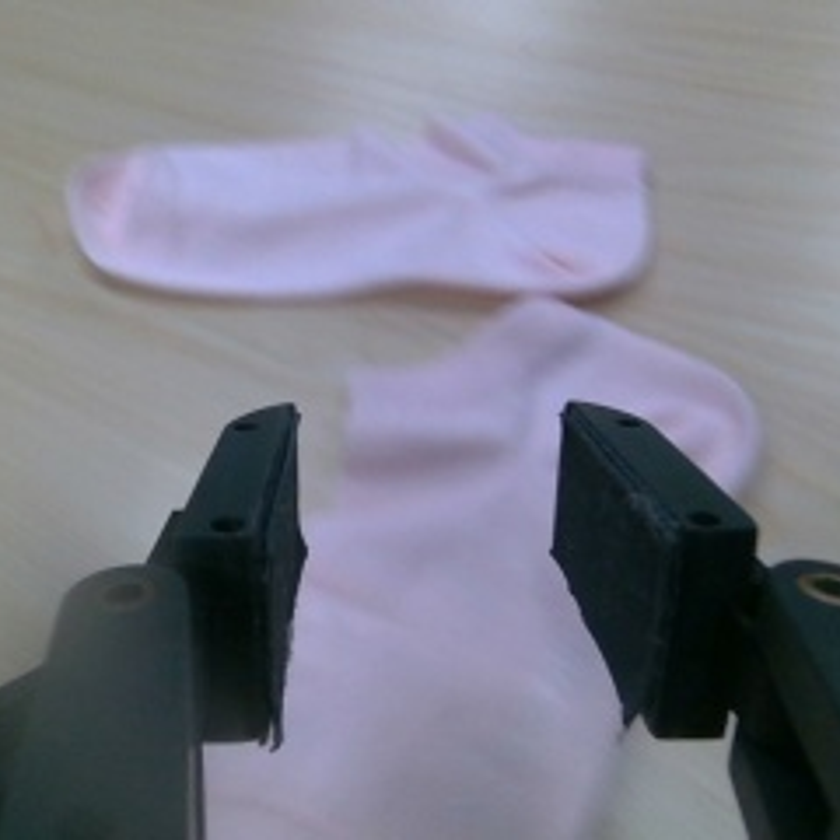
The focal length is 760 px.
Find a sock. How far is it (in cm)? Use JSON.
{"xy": [484, 208], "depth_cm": 24.8}
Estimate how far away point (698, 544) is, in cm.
7.0
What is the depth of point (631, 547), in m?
0.078
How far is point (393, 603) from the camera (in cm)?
17.0
